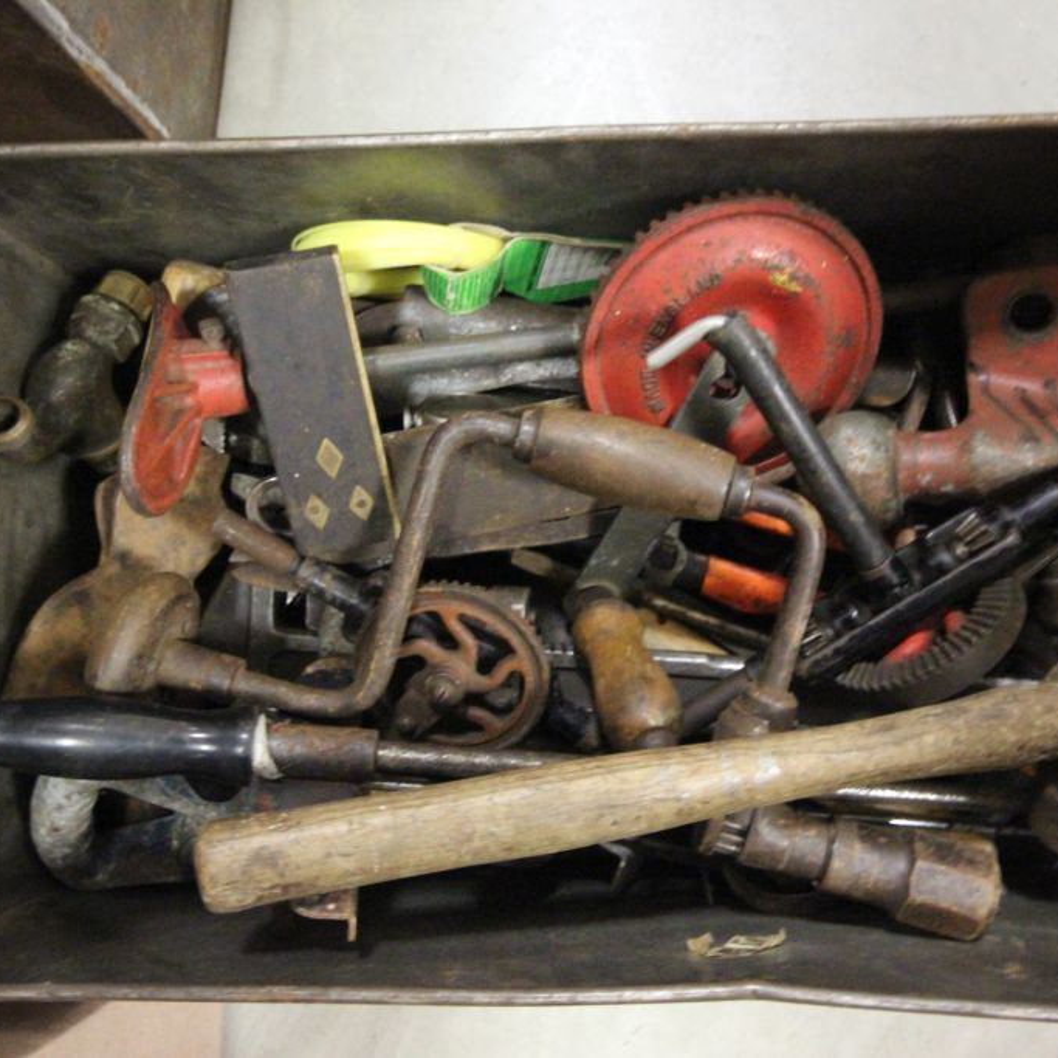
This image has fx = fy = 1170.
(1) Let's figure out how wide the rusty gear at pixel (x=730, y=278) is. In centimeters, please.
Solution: roughly 12.4 centimeters
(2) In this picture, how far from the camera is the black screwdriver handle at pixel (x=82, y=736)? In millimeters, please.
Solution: roughly 417 millimeters
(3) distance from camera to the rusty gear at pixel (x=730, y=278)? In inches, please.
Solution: roughly 18.8 inches
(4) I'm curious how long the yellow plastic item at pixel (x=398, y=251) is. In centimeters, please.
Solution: roughly 9.0 centimeters
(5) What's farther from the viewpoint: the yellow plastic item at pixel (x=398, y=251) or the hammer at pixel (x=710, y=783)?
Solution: the yellow plastic item
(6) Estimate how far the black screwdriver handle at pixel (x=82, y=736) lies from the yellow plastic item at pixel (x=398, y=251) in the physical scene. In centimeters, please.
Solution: roughly 22.9 centimeters
